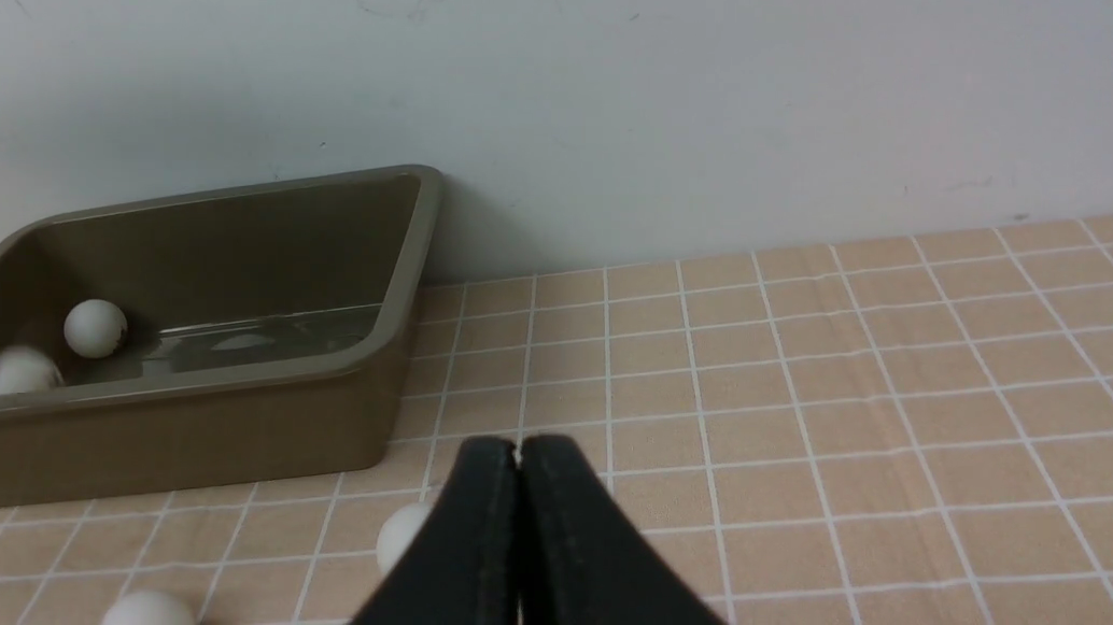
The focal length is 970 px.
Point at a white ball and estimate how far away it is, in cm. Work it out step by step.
Pixel: (94, 327)
Edges: (73, 349), (116, 306)
Size in pixels = sqrt((116 - 73)^2 + (349 - 306)^2) = 61 px
Actual size ≈ 3.9 cm
Distance = focal length * actual size / size in pixels = 970 * 3.9 / 61 = 62.0 cm
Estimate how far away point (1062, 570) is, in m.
0.389
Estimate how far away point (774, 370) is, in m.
0.531
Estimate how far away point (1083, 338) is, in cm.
50.8
